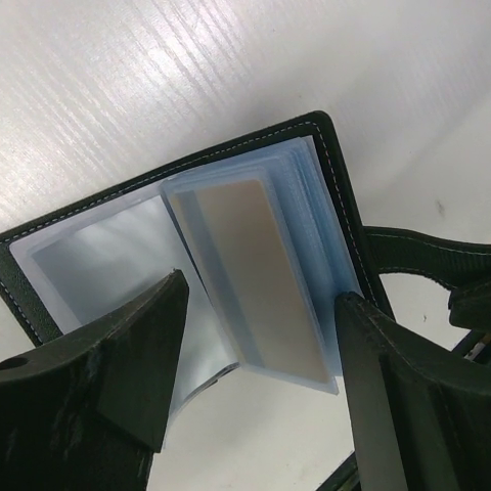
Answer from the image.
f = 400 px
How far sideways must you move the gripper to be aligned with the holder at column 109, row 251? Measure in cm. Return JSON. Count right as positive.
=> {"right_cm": -6}
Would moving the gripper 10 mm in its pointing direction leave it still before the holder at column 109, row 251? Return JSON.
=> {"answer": true}
